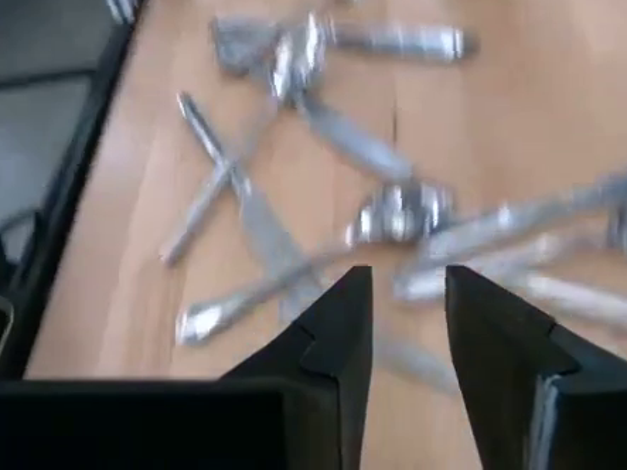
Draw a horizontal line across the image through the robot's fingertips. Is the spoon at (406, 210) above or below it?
above
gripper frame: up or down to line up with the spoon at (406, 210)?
down
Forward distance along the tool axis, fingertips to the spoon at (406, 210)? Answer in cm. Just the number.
16.1
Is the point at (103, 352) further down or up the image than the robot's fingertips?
down
